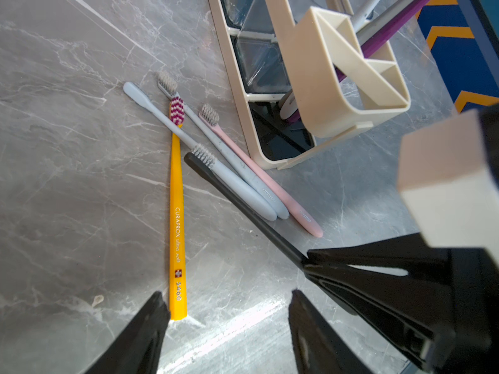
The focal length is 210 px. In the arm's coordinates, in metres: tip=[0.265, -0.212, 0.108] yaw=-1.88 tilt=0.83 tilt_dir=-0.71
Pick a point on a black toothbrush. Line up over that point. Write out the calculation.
Black toothbrush: at (290, 251)
Spot straight below the gripper: (187, 277)
Gap right in the image ≈ 0.070 m
Gap up in the image ≈ 0.019 m
Image right, in the arm's axes = (cos(yaw), sin(yaw)) = (cos(-1.88), sin(-1.88)) = (-0.304, -0.953)
Image up, in the arm's axes = (-sin(yaw), cos(yaw)) = (0.953, -0.304)
Move = gap right × image right + gap up × image up = 0.070 × (-0.304, -0.953) + 0.019 × (0.953, -0.304) = (-0.003, -0.072) m
Goal = tip + move = (0.265, -0.212) + (-0.003, -0.072) = (0.262, -0.284) m
Length of the move = √((-0.003)² + (-0.072)²) = 0.072 m
Lined up before the move (within 0.02 m)? 0.072 ≥ 0.02, so no
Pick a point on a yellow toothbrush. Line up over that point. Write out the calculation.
Yellow toothbrush: at (178, 300)
Spot straight below the gripper: (187, 277)
Gap right in the image ≈ -0.007 m
Gap up in the image ≈ -0.016 m
Image right, in the arm's axes = (cos(yaw), sin(yaw)) = (cos(-1.88), sin(-1.88)) = (-0.304, -0.953)
Image up, in the arm's axes = (-sin(yaw), cos(yaw)) = (0.953, -0.304)
Move = gap right × image right + gap up × image up = -0.007 × (-0.304, -0.953) + (-0.016) × (0.953, -0.304) = (-0.013, 0.012) m
Goal = tip + move = (0.265, -0.212) + (-0.013, 0.012) = (0.252, -0.200) m
Length of the move = √((-0.013)² + 0.012²) = 0.018 m
Lined up before the move (within 0.02 m)? 0.018 < 0.02, so yes
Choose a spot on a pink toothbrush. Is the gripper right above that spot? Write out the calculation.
Pink toothbrush: at (209, 116)
Spot straight below the gripper: (187, 277)
Gap right in the image ≈ 0.012 m
Gap up in the image ≈ 0.138 m
Image right, in the arm's axes = (cos(yaw), sin(yaw)) = (cos(-1.88), sin(-1.88)) = (-0.304, -0.953)
Image up, in the arm's axes = (-sin(yaw), cos(yaw)) = (0.953, -0.304)
Move = gap right × image right + gap up × image up = 0.012 × (-0.304, -0.953) + 0.138 × (0.953, -0.304) = (0.128, -0.053) m
Goal = tip + move = (0.265, -0.212) + (0.128, -0.053) = (0.393, -0.265) m
Length of the move = √(0.128² + (-0.053)²) = 0.139 m
Lined up (within 0.02 m)? 0.139 ≥ 0.02, so no
